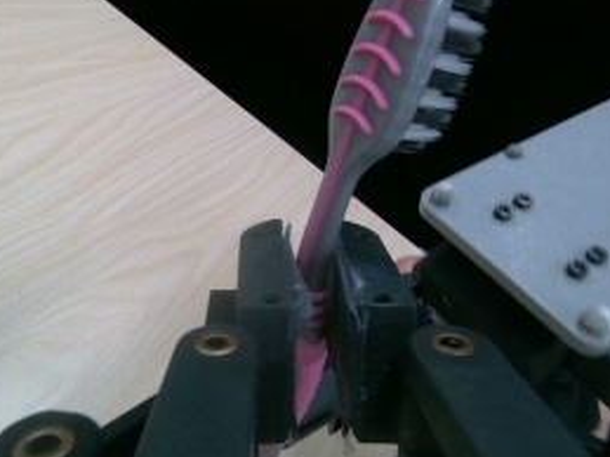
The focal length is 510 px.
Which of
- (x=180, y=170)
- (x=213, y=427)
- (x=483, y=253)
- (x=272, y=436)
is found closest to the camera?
(x=213, y=427)

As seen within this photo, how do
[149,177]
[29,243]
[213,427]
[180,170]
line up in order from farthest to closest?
[180,170] → [149,177] → [29,243] → [213,427]

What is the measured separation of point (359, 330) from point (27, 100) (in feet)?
1.128

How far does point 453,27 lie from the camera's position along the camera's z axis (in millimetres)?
83

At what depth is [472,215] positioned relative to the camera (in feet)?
0.443

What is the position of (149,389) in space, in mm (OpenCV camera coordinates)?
(-76, 79, 243)

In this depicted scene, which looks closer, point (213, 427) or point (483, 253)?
point (213, 427)

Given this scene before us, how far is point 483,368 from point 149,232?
27.5cm

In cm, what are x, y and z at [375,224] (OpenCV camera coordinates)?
(6.3, -0.3, 47.7)

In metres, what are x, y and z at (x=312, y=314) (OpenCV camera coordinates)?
(0.001, 0.016, 0.098)

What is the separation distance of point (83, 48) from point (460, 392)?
44.6cm

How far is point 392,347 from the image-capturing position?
0.258 feet

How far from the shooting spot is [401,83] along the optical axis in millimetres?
83

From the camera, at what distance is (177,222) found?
0.333m

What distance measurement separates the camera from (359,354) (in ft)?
0.258

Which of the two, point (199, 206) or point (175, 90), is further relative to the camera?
point (175, 90)

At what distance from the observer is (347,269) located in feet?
0.292

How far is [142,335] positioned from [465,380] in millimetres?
225

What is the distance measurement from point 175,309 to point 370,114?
226 mm

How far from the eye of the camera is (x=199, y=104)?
454 millimetres

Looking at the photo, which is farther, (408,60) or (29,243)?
(29,243)

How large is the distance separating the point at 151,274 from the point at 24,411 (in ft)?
0.347

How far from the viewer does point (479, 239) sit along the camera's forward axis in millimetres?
130
